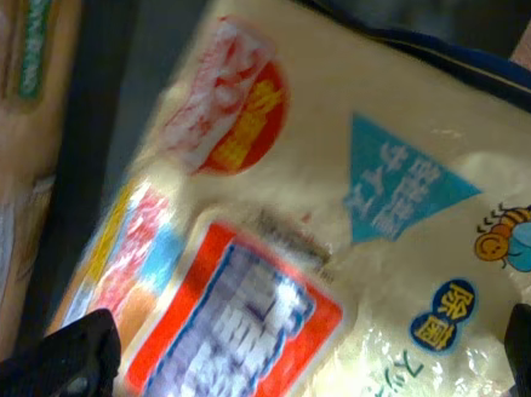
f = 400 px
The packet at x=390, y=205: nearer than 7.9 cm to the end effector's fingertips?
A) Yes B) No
A

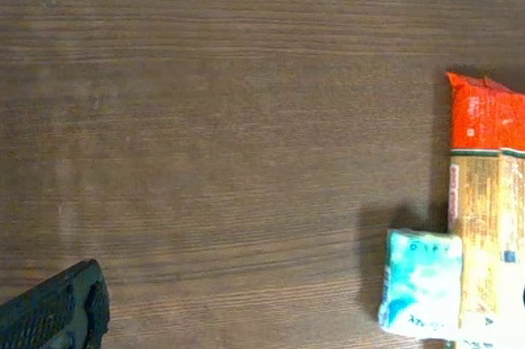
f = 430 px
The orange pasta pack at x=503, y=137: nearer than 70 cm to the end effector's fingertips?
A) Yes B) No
A

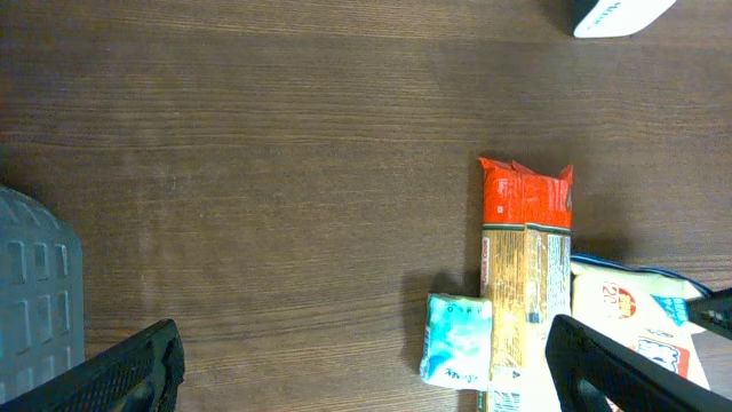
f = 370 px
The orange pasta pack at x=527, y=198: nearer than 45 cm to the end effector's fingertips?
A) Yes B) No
A

